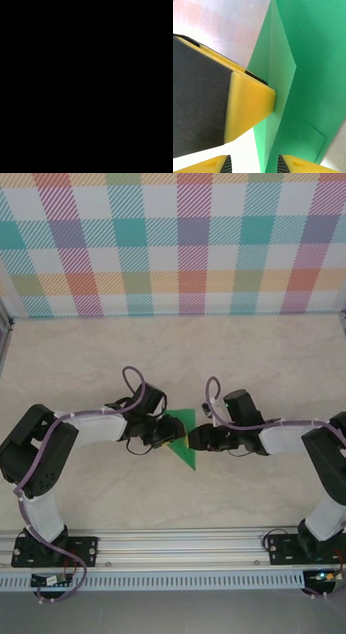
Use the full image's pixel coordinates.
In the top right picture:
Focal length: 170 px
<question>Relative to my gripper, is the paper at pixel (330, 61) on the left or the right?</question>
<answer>Right, as far as I can tell.</answer>
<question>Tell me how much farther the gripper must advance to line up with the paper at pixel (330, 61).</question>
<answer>It's 0.032 m.</answer>
